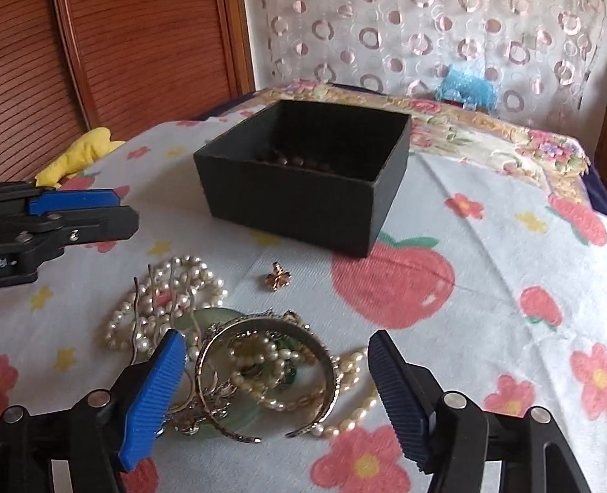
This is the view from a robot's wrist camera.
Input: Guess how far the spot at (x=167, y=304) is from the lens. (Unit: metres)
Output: 0.177 metres.
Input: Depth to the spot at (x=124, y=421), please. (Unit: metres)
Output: 0.060 metres.
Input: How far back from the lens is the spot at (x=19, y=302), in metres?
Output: 0.183 metres.
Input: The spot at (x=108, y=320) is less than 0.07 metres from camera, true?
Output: No.
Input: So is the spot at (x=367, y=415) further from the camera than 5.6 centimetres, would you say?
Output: Yes.
